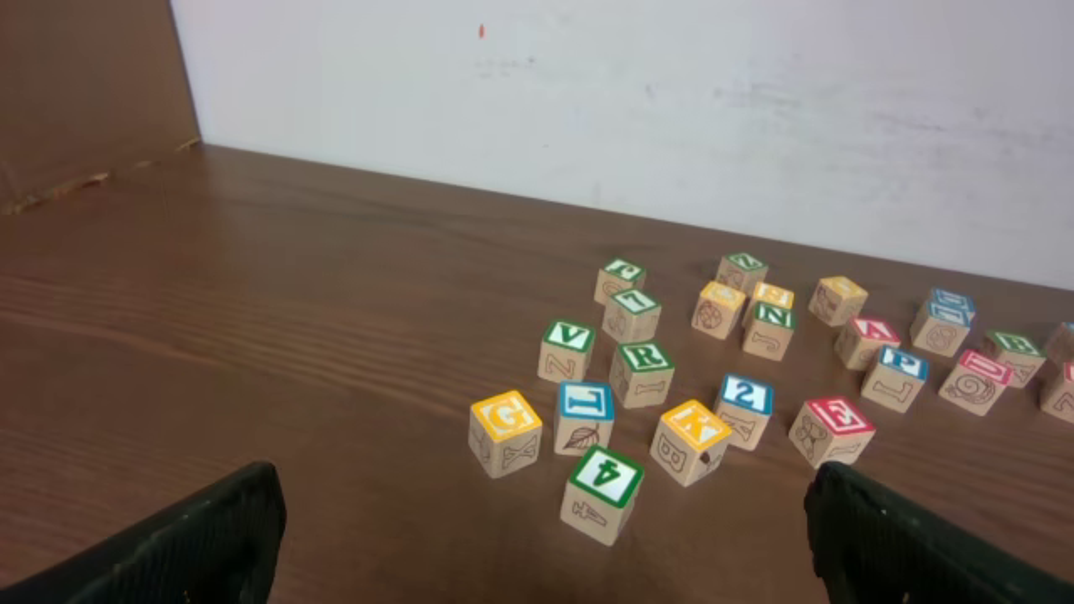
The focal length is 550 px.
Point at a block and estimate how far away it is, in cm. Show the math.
Position in the image: (606, 479)
Edge pixels: (582, 531), (620, 454)
Size in the image = √((620 − 582)² + (531 − 454)²) = 86 px
Physical size ≈ 4.2 cm
Distance from the camera = focal length × physical size / size in the image = 550 × 4.2 / 86 = 26.9 cm
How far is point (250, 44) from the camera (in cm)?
58.8
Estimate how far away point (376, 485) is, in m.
0.282
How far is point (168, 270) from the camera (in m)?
0.426
